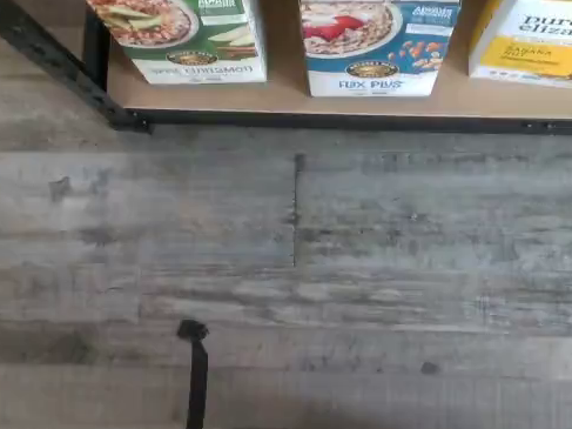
Measured in 3D, the distance from the spot at [241, 341] to the spot at [526, 390] is 32.3 cm.
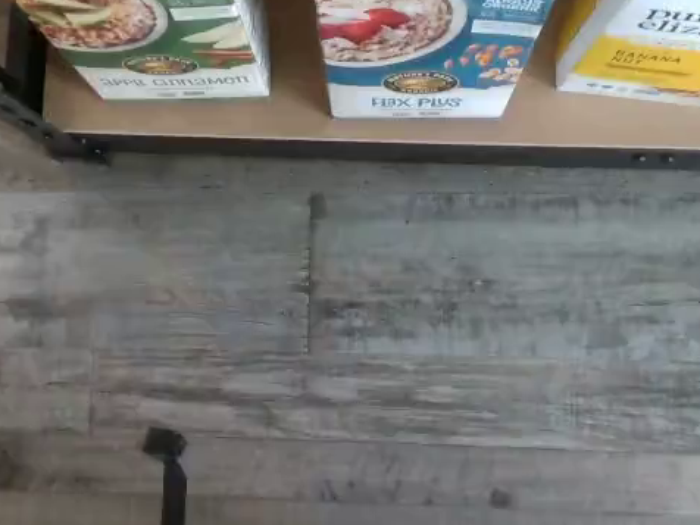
Measured in 3D, the distance from the spot at [428, 228] to the spot at [156, 215] is 23.0 cm.
